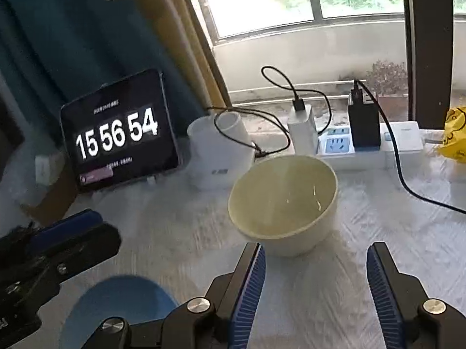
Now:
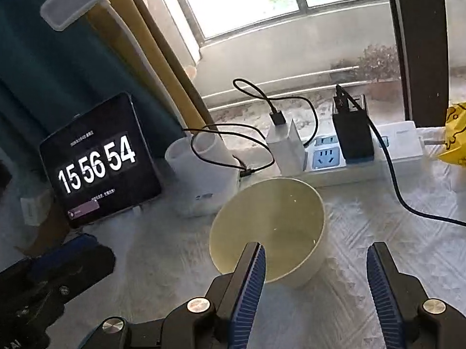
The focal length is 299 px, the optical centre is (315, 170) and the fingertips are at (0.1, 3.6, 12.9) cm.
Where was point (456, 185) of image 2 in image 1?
[450, 177]
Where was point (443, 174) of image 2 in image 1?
[440, 167]
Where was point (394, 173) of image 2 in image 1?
[398, 159]
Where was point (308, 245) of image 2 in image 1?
[315, 218]
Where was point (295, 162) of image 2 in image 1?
[310, 144]
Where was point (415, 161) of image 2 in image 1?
[416, 154]
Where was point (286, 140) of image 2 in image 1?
[304, 123]
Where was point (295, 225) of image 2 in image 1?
[305, 200]
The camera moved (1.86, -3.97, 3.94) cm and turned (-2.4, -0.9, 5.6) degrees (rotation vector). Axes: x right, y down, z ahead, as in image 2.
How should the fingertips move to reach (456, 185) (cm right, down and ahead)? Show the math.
In image 1: (450, 177)
Lens distortion: too large to triangulate
Depth ≈ 30.4 cm
Right of the camera ≈ 15.5 cm
Down from the camera ≈ 1.7 cm
Offset = (right, down, depth) - fingertips = (15.5, 1.7, 30.4) - (0.1, 3.6, 12.9) = (15.4, -1.9, 17.5) cm
Between the fingers? no
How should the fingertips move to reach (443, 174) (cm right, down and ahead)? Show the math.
In image 1: (440, 167)
Lens distortion: small
With the camera's turn undone = (440, 167) rotated by (2.4, 0.9, -5.6) degrees = (444, 142)
Disparity in y = 142 - 174 = -32 px
Pixels from centre = 142 - 170 = -28 px
Depth = (focal length × move down - pixels from centre × move ahead) / disparity = (299 × (-3.97) - (-28) × 3.94) / (-32) = (-1187.03 - (-110.32)) / (-32) = -1076.71 / (-32) = 33.6 cm
Right of the camera ≈ 15.3 cm
Down from the camera ≈ 0.4 cm
Offset = (right, down, depth) - fingertips = (15.3, 0.4, 33.6) - (0.1, 3.6, 12.9) = (15.2, -3.2, 20.7) cm
Between the fingers? no
